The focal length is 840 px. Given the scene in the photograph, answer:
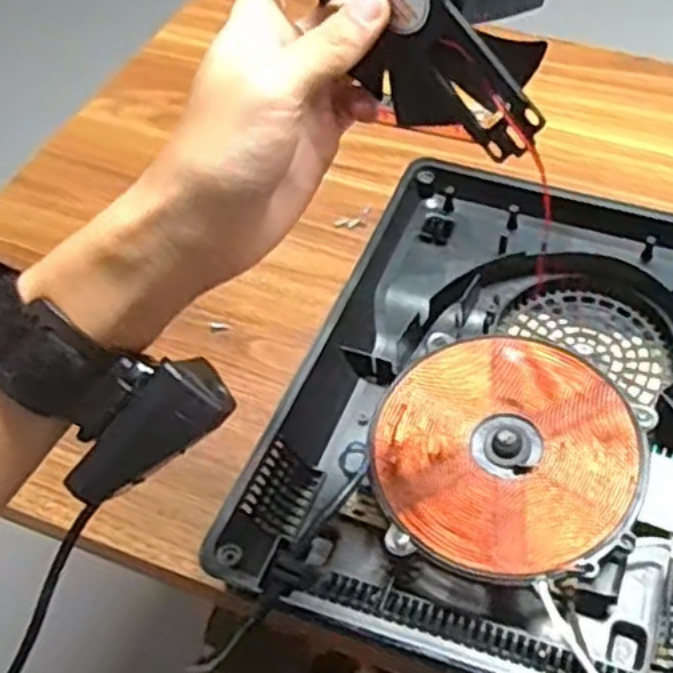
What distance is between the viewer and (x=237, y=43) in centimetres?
30.8

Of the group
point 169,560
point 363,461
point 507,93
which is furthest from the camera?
point 169,560

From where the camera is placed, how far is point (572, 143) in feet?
2.28

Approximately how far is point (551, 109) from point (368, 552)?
42.3cm

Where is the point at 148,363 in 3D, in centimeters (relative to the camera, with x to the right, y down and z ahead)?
(-7.6, 1.1, 36.1)

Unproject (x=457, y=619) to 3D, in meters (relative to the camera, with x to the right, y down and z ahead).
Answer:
(0.067, 0.154, 0.457)

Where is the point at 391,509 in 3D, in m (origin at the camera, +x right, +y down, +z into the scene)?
(0.031, 0.094, 0.460)

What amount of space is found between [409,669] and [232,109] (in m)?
0.32

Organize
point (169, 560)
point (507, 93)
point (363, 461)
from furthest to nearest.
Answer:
point (169, 560) → point (363, 461) → point (507, 93)

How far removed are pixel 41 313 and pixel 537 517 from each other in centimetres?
27.0

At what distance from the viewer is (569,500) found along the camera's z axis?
449 mm

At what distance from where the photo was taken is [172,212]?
1.032 ft

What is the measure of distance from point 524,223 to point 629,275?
0.09 meters

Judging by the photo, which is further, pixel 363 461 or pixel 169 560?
pixel 169 560

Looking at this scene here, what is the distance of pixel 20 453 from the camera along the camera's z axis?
0.35 metres

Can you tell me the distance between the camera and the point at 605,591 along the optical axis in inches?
17.03

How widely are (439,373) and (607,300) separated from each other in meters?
0.15

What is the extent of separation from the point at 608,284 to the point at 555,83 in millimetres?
228

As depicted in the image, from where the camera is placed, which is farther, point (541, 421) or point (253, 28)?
point (541, 421)

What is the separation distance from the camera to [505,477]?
464mm

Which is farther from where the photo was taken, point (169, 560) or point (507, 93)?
point (169, 560)

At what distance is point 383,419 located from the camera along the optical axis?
496mm

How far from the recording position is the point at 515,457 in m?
0.47
